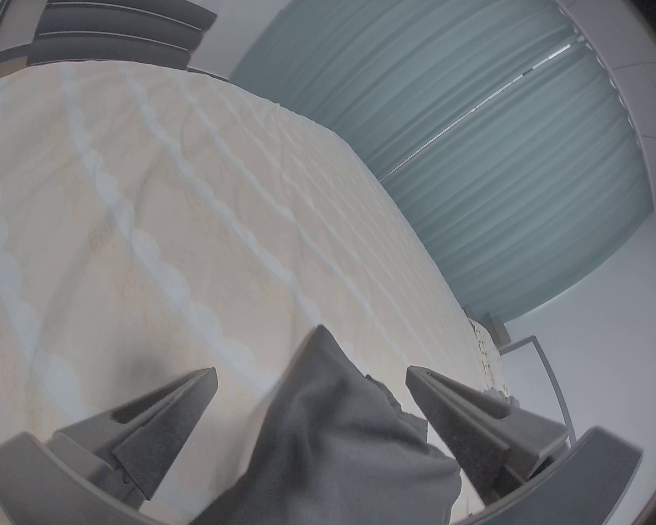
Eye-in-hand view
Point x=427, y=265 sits 88.3 centimetres from the camera.
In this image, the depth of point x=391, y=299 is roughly 33.3 centimetres.
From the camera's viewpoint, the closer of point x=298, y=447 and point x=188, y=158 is point x=298, y=447.
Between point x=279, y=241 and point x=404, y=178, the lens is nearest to point x=279, y=241.
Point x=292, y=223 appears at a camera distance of 22.8 centimetres.
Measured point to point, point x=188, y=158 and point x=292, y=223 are 12.7 centimetres apart.
